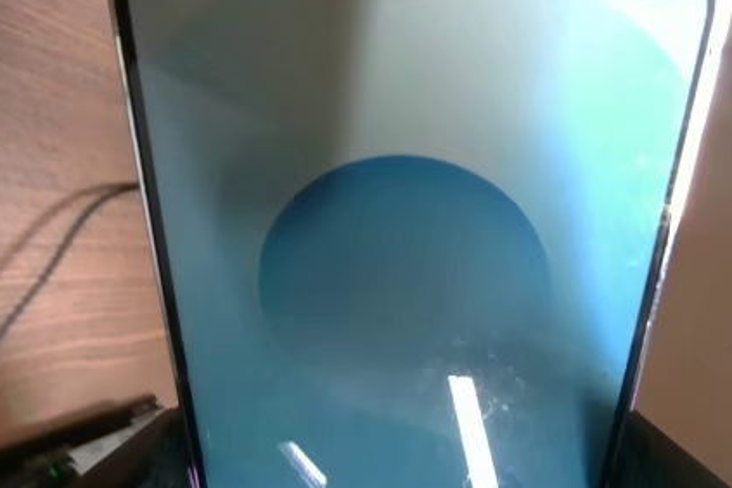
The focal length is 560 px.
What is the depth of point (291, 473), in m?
0.096
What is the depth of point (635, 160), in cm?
7.3
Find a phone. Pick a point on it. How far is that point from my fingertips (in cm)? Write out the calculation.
Where the fingertips would meet: pixel (400, 437), depth ≈ 9.5 cm
Phone: pixel (417, 92), depth ≈ 7.1 cm
Forward = object depth - fingertip depth = 7.1 - 9.5 = -2.4 cm
Right of the fingertips ≈ 0.2 cm
Down from the fingertips ≈ -5.2 cm
Straight-line distance = √(forward² + right² + down²) = √((-2.4)² + 0.2² + (-5.2)²) = 5.7 cm
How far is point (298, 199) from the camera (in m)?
0.078
